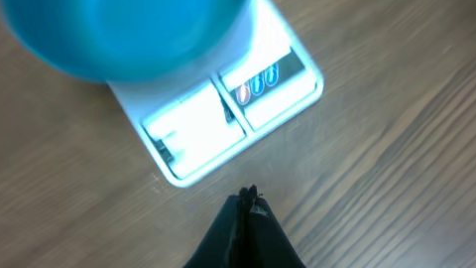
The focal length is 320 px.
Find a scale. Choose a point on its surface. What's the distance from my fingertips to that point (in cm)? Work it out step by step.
Where the fingertips would meet: at (246, 212), depth: about 9.5 cm
Scale: at (203, 113), depth: about 26.6 cm
Ahead = object depth - fingertip depth = 26.6 - 9.5 = 17.1 cm
Right of the fingertips: about -3.7 cm
Down from the fingertips: about -2.1 cm
Straight-line distance = sqrt(ahead^2 + right^2 + down^2) = sqrt(17.1^2 + (-3.7)^2 + (-2.1)^2) = 17.6 cm
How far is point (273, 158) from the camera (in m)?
0.277
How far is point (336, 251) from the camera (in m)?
0.261
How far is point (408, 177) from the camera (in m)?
0.273
